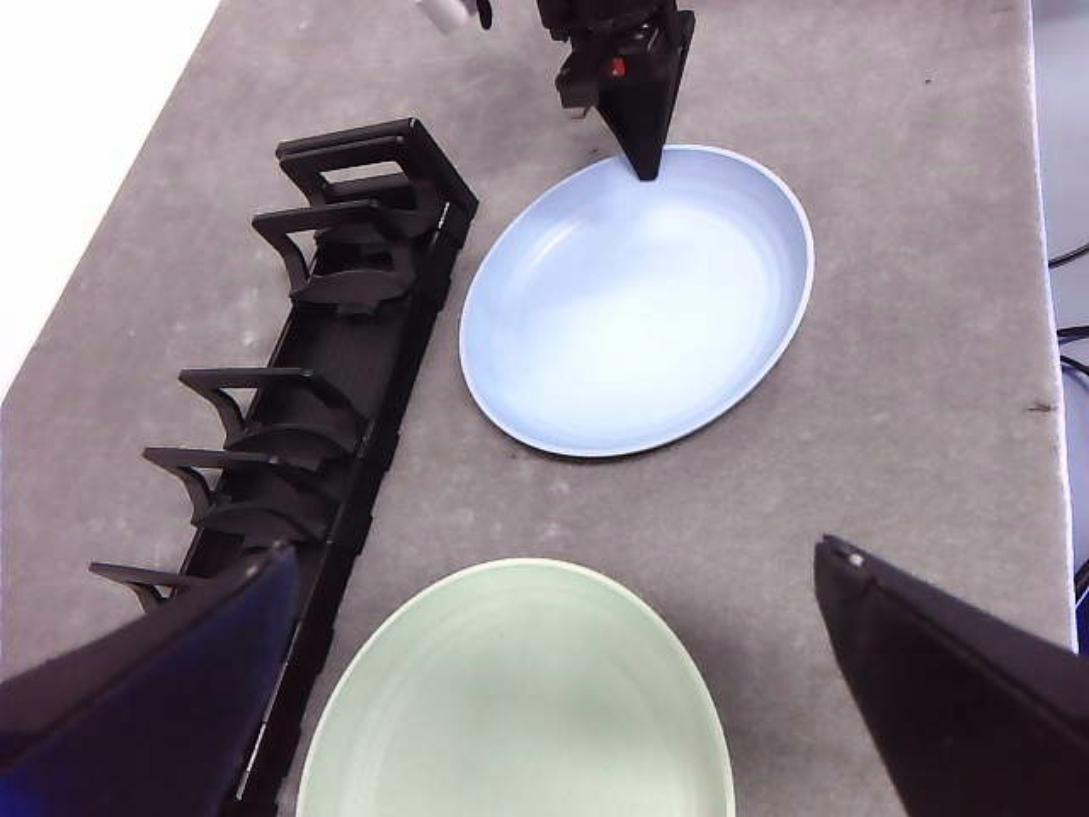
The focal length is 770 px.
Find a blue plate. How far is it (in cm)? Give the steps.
Pixel: (633, 305)
Edge pixels: (493, 420), (781, 180)
Size in pixels = sqrt((781 - 493)^2 + (420 - 180)^2) = 375 px
Physical size: about 19.6 cm
Distance = focal length * physical size / size in pixels = 770 * 19.6 / 375 = 40.2 cm
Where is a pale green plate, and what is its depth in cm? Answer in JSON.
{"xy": [523, 690], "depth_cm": 35.4}
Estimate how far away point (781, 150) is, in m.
0.441
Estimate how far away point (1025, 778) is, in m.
0.083
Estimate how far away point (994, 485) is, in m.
0.316
